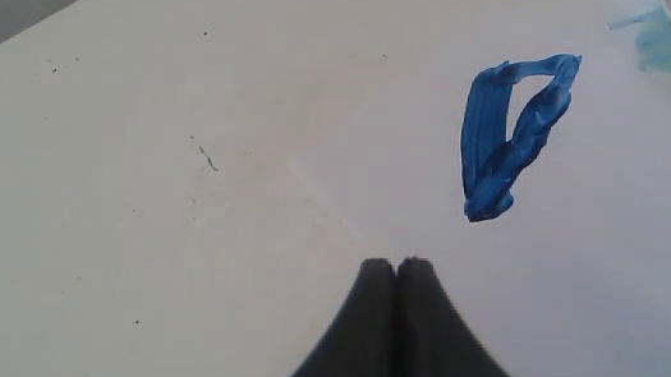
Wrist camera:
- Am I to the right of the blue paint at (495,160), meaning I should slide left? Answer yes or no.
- No.
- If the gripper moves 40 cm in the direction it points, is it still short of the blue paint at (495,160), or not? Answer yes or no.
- No.
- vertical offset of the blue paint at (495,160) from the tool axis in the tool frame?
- 7.7 cm down.
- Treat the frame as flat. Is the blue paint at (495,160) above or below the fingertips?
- Above.
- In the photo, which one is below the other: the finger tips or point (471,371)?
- Point (471,371).
